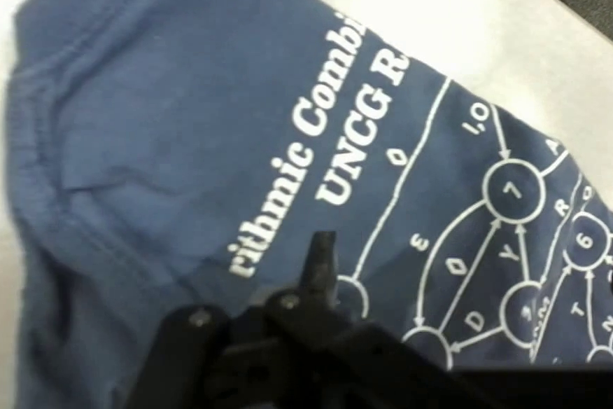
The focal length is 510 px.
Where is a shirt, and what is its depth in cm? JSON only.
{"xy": [183, 111], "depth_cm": 18.7}
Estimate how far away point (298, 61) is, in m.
0.195
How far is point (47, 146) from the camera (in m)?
0.174
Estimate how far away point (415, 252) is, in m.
0.224
